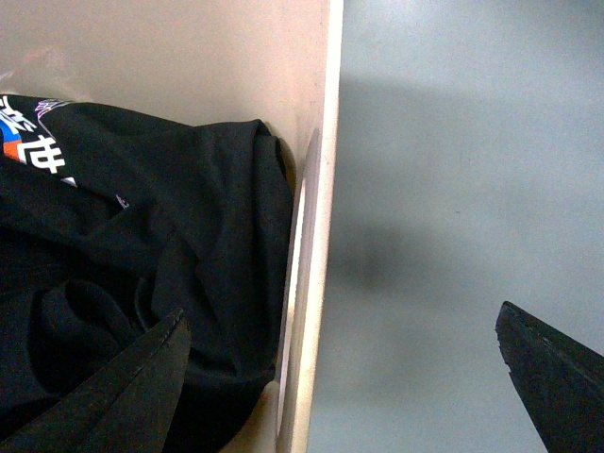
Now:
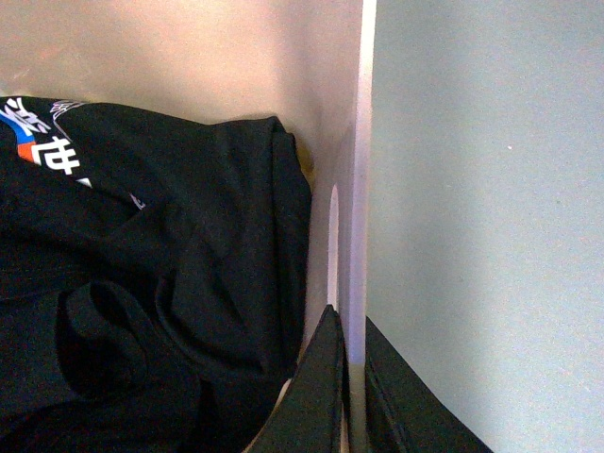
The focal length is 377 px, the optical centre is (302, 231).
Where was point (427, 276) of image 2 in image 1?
[444, 269]
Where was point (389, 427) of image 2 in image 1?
on the gripper
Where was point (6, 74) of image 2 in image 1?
out of view
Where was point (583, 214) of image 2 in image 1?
out of view
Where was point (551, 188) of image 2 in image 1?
[587, 165]
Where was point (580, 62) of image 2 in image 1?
out of view
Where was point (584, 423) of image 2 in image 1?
out of view
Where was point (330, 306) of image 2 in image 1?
on the gripper
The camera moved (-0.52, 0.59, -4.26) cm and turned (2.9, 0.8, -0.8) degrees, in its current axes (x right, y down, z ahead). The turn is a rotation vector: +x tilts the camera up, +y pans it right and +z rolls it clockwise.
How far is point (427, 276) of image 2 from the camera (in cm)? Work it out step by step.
Match in image 1: (444, 269)
Lens distortion: small
Corrected for the turn = (444, 269) rotated by (-2.9, -0.8, 0.8) degrees = (438, 290)
Parallax in y = 290 - 276 = 14 px
Pixels from centre = 290 - 231 = 59 px
Depth = (focal length * move down - pixels from centre * move ahead) / parallax = (377 * 0.59 - 59 * (-4.26)) / 14 = (222.43 - (-251.34)) / 14 = 473.77 / 14 = 33.8 cm
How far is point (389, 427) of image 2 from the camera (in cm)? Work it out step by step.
Match in image 1: it moves with the camera, so can't triangulate
Depth by eye ~ 6.5 cm
